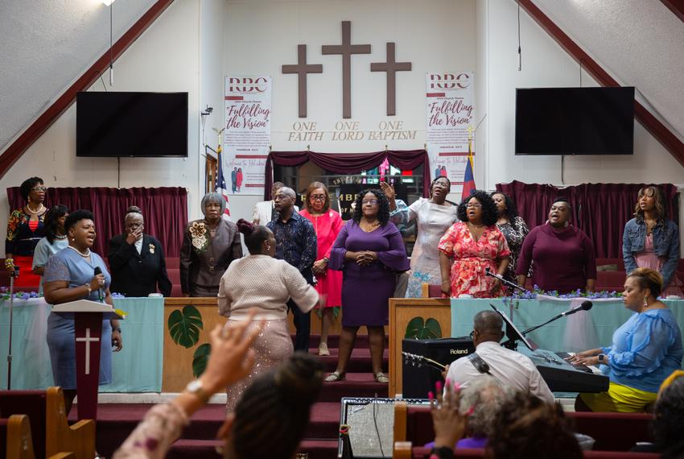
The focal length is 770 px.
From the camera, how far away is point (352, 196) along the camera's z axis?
9273mm

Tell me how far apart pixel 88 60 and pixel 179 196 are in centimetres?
229

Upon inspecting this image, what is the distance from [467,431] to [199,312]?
11.4 ft

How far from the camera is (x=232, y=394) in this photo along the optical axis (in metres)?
4.39

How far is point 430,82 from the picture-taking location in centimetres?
1259

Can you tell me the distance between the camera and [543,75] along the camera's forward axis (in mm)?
10805

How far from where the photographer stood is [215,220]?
249 inches

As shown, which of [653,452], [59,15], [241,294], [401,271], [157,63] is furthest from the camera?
[157,63]

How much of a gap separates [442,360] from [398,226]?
2.53 metres

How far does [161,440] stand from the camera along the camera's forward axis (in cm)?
167

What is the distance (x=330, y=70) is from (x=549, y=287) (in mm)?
7359

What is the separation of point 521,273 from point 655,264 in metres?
1.26

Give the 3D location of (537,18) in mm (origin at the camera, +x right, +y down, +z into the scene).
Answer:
(2730, -2955, 10805)

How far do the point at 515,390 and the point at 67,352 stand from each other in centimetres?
345

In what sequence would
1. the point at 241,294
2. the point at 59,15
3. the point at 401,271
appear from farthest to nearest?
the point at 59,15
the point at 401,271
the point at 241,294

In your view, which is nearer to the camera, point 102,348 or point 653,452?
point 653,452

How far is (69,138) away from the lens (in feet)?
35.6

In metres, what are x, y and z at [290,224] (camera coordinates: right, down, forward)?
(-0.41, -0.04, 6.14)

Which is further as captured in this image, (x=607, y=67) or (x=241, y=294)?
(x=607, y=67)

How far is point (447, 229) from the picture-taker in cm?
680

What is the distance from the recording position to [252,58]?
12820 millimetres

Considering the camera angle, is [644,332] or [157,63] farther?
[157,63]

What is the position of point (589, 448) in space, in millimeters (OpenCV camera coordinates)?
(1044, 922, 3260)
